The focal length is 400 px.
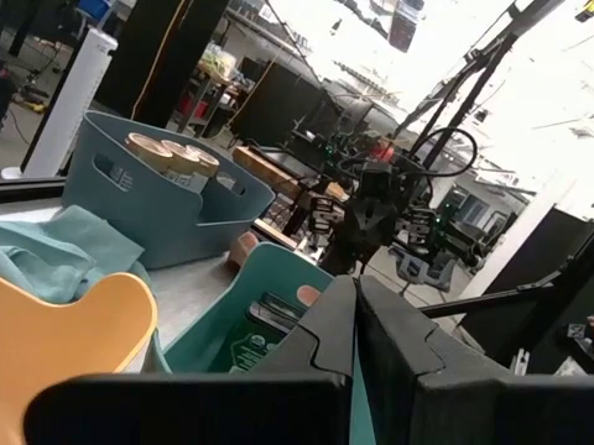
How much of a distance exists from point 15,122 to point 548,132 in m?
5.113

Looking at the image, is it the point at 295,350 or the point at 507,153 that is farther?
the point at 507,153

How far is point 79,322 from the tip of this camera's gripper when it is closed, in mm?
195

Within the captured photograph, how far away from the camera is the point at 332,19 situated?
4.675 meters

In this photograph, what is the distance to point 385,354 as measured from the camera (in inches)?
2.86

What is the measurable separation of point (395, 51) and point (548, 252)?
2.733 m

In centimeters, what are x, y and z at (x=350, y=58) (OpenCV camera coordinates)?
(64.0, -192.7, 469.2)

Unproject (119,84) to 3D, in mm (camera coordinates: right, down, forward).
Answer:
(-1818, -1417, 4224)

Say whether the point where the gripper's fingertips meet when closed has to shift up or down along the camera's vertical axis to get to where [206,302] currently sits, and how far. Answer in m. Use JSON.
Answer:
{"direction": "down", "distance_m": 0.077}

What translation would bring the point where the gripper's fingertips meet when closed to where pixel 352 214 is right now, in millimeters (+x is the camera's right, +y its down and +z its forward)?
(64, -31, 472)

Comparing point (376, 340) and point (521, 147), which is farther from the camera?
point (521, 147)

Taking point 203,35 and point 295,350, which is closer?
point 295,350

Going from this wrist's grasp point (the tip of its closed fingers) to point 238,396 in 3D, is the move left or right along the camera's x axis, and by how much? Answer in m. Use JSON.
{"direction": "left", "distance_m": 0.022}

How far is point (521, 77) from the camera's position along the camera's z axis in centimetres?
434.2

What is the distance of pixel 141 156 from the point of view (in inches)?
19.82

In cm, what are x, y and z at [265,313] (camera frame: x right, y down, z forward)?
(-2.8, 8.2, 36.1)

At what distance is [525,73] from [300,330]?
5.229 meters

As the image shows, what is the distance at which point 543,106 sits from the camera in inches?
171.69

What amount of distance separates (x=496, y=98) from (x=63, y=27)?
4646 millimetres

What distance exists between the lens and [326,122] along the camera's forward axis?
344.3 cm

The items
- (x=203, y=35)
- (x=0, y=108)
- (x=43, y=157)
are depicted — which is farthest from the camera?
(x=203, y=35)

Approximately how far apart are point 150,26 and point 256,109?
1.723 metres

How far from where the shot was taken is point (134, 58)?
4.133 metres

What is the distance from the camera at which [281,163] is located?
6.817ft

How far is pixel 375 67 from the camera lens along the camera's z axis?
4638mm

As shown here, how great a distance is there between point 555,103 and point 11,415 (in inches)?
208.83

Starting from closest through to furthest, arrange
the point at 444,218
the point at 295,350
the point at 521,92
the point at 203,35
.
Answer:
the point at 295,350, the point at 444,218, the point at 203,35, the point at 521,92
